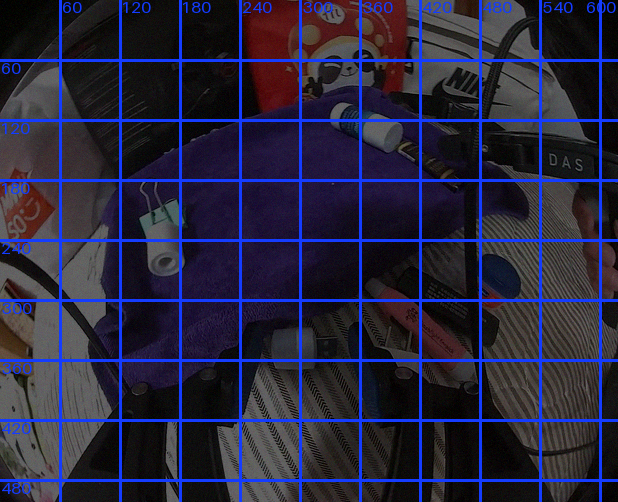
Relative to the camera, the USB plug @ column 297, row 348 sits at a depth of one hundred fifteen millimetres.
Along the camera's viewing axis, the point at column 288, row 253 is one hundred sixty-two millimetres out.
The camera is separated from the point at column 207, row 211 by one hundred ninety-three millimetres.
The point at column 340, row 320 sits one hundred forty millimetres from the camera.
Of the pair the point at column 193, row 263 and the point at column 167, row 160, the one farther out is the point at column 167, row 160.
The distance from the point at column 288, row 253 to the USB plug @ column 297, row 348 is sixty-nine millimetres.
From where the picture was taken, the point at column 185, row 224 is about one hundred eighty-three millimetres away.
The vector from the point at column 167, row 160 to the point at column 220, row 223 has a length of one hundred eleven millimetres.
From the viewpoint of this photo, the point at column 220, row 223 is one hundred eighty-three millimetres away.
